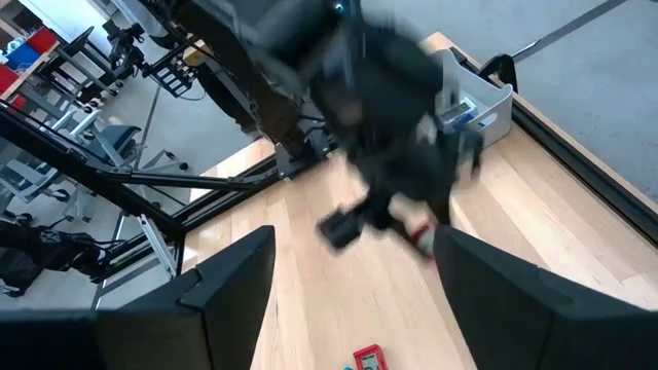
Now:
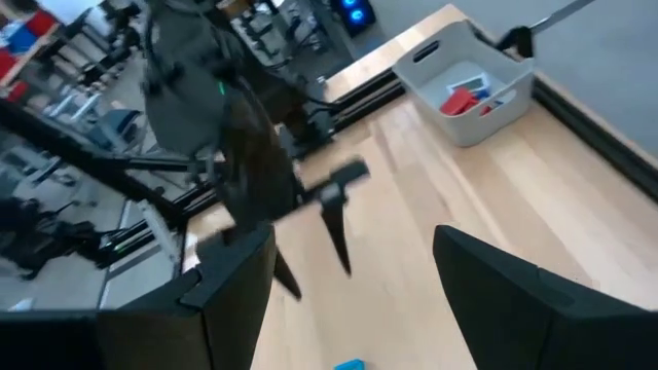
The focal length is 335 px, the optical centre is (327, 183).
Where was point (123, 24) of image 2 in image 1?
[127, 43]
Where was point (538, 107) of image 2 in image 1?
[517, 129]
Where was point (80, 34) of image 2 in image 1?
[82, 52]
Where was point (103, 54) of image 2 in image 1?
[102, 72]
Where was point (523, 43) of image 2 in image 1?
[505, 70]
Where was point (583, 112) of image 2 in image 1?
[558, 134]
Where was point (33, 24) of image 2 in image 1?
[35, 41]
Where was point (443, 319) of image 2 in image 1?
[430, 328]
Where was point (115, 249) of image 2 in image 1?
[112, 262]
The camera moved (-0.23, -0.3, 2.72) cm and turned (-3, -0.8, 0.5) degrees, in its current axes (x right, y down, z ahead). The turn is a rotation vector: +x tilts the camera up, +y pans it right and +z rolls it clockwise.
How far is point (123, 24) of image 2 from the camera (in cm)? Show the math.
In image 1: (127, 43)
Lens distortion: small
Without the rotation = (127, 43) rotated by (3, 0.8, -0.5) degrees = (127, 25)
Parallax in x = 127 - 123 = 4 px, too small to triangulate
Depth ≈ 171.2 cm
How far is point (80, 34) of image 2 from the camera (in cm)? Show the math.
In image 1: (82, 52)
Lens distortion: small
Without the rotation = (82, 52) rotated by (3, 0.8, -0.5) degrees = (83, 35)
Parallax in x = 83 - 80 = 3 px, too small to triangulate
Depth ≈ 438.2 cm
